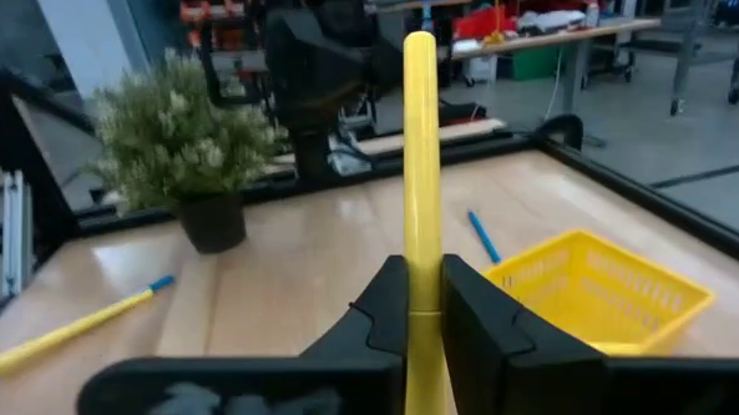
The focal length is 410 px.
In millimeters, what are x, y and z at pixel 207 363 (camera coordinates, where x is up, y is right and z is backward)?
(-14, -14, -35)

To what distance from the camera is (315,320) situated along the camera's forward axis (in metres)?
0.369

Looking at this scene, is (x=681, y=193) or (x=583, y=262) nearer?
(x=583, y=262)

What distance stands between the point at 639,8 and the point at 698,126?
4.278ft

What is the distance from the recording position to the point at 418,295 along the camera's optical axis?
0.097 m

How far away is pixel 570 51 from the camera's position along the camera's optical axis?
2.797m

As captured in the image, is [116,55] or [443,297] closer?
[443,297]

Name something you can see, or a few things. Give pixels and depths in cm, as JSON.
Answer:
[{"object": "yellow pencil", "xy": [418, 165], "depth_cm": 10.2}]

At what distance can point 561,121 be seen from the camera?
2.130 ft

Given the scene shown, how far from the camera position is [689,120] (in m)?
2.943

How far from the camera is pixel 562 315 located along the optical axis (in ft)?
1.110

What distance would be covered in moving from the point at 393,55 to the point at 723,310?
33.8 centimetres

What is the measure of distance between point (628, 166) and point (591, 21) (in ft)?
3.123

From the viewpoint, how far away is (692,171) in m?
2.251

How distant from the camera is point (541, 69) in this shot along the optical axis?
388.3 cm

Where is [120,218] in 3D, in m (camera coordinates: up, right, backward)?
(-0.016, -0.351, -0.574)

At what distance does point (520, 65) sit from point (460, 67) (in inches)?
39.21
